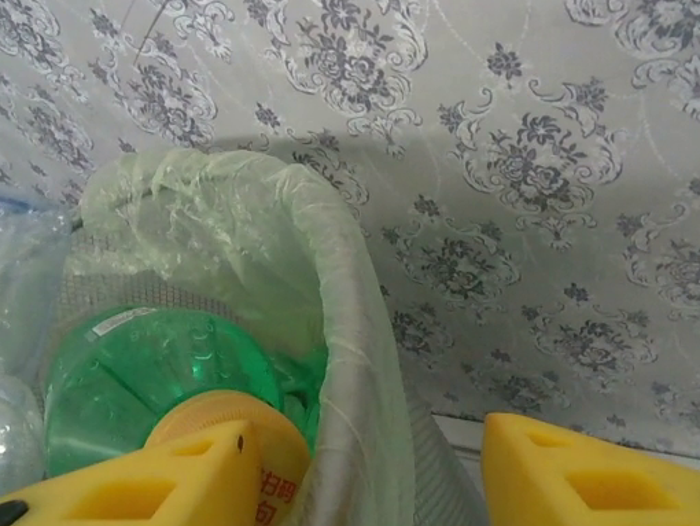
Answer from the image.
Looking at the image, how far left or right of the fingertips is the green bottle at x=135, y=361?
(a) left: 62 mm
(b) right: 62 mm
a
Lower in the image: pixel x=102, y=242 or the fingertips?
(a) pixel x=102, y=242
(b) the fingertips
b
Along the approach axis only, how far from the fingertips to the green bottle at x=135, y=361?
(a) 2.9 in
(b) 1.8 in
b
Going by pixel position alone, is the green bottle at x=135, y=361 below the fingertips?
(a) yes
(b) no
b
